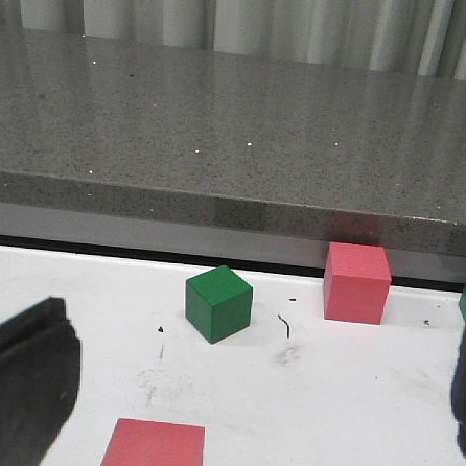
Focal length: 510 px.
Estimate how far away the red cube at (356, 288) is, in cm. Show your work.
Physical span ≈ 8.1 cm
Edge pixels: (353, 320), (361, 244)
Span in the image = √((361 - 353)² + (320 - 244)²) = 76 px
Distance from the camera = focal length · physical span / span in the image = 510 · 8.1 / 76 = 54.4 cm
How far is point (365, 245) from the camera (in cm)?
57.2
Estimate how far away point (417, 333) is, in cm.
53.4
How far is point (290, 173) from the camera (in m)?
0.613
